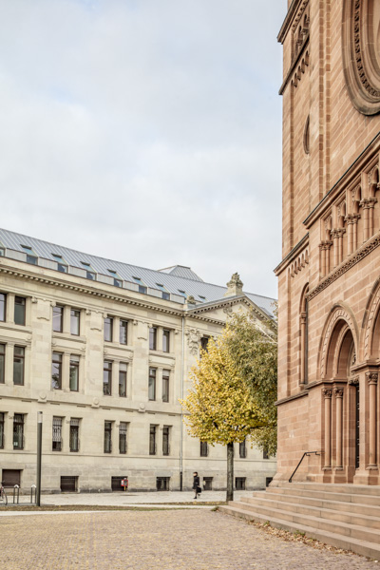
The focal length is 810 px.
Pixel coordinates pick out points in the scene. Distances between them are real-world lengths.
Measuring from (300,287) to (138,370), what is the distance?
117 feet

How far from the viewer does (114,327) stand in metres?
59.5

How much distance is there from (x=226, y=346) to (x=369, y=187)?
2224 cm

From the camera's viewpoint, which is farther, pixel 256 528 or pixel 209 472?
pixel 209 472

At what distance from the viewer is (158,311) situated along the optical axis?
6322cm

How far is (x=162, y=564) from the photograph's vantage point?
11.8 metres

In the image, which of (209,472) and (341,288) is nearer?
(341,288)

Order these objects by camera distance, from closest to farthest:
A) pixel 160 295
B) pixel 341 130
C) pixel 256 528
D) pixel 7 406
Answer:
pixel 256 528, pixel 341 130, pixel 7 406, pixel 160 295

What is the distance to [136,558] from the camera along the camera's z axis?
12.6m

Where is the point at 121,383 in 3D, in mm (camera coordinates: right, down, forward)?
(-5105, 7288, 60000)

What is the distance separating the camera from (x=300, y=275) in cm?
2653

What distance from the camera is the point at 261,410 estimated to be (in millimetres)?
37625

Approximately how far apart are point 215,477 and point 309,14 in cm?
4583

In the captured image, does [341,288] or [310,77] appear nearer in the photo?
[341,288]

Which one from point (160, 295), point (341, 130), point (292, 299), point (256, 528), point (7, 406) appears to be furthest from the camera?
point (160, 295)

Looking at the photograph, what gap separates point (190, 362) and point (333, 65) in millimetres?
44531

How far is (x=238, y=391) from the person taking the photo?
137ft

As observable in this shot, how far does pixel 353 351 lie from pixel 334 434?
2.20m

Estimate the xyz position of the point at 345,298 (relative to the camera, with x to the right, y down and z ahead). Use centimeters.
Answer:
(380, 34, 1983)

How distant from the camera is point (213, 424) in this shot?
42.8 m

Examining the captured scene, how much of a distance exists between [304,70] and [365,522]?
59.8 feet

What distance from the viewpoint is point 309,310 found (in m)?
23.4

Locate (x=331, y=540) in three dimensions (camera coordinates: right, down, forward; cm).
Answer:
(239, 432, 1370)
